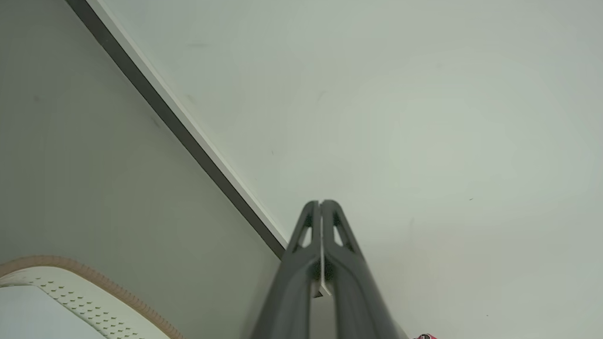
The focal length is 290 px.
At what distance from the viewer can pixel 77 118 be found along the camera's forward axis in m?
0.535

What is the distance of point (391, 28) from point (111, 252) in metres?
0.643

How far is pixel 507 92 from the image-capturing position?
0.556 meters

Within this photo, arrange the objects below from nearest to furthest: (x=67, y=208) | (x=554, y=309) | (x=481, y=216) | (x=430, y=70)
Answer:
(x=67, y=208) → (x=430, y=70) → (x=481, y=216) → (x=554, y=309)

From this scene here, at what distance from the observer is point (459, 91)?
571 millimetres

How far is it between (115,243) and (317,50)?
52.3 cm

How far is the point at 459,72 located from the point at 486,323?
92.6 cm

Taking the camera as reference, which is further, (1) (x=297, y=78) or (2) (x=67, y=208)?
(1) (x=297, y=78)

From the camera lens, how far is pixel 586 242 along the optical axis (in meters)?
0.710

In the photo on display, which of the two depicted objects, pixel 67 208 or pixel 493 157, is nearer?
pixel 67 208

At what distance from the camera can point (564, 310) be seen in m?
0.864

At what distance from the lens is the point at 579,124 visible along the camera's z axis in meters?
0.562

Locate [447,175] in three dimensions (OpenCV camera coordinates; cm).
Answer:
(35.5, 1.5, 67.7)

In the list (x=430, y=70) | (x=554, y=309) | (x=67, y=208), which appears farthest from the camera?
(x=554, y=309)

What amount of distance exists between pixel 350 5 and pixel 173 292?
647 millimetres

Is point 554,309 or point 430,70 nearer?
point 430,70

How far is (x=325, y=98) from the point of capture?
624mm

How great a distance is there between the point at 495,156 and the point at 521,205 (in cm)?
17.8

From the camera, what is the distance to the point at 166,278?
56.4cm

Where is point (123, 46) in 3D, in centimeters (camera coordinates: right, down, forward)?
(-37.3, -25.8, 61.7)

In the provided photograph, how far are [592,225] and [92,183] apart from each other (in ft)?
3.784

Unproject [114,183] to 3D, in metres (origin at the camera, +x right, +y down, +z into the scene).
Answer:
(-0.356, 0.027, 0.552)

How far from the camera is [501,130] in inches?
23.55
